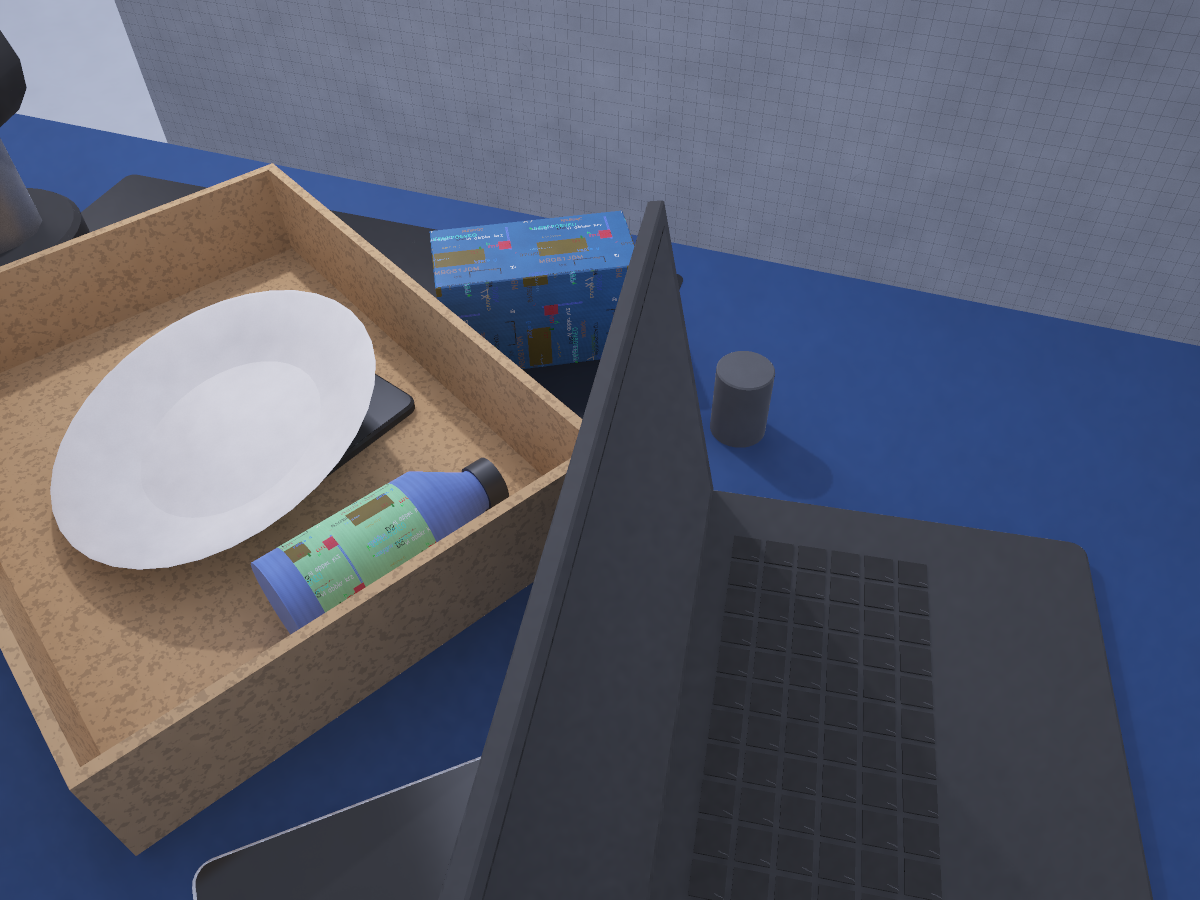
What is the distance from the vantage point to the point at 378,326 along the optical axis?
70.4cm

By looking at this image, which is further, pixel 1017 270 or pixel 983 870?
pixel 1017 270

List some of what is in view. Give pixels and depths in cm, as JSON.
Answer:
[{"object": "bottle", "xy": [372, 539], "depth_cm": 49.6}, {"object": "phone", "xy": [353, 849], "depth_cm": 43.7}]

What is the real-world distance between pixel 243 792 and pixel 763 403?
1.211ft

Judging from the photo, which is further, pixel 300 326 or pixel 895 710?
pixel 300 326

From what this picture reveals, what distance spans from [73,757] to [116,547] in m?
0.17

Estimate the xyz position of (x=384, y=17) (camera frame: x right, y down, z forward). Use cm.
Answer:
(-24.0, -48.2, 104.2)

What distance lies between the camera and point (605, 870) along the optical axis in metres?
0.35

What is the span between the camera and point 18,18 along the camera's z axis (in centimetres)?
307.6

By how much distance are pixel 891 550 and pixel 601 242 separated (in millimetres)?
280

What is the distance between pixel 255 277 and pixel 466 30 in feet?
1.44

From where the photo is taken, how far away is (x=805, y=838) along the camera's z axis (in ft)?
1.43

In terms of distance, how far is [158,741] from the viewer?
40.8 centimetres

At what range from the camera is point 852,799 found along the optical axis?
1.466ft

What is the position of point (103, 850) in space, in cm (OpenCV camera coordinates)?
(-23.6, 19.1, 44.5)

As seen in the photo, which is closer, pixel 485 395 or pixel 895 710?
pixel 895 710

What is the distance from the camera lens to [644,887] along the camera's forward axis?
406 millimetres

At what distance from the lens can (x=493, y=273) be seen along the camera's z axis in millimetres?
621
